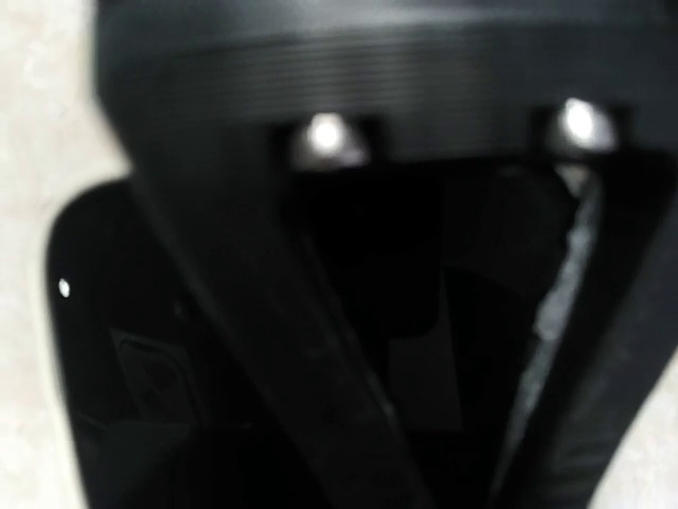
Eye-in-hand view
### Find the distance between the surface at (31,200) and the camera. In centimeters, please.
20.4 cm or so.

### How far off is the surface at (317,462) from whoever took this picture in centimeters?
It's roughly 5.6 cm from the lens.

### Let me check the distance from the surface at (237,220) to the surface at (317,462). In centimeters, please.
roughly 2.8 cm

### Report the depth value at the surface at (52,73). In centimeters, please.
It's about 21.8 cm away.

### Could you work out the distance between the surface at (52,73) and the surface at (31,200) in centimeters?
Somewhere around 6.0 cm.

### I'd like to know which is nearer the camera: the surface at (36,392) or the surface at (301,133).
The surface at (301,133) is closer.

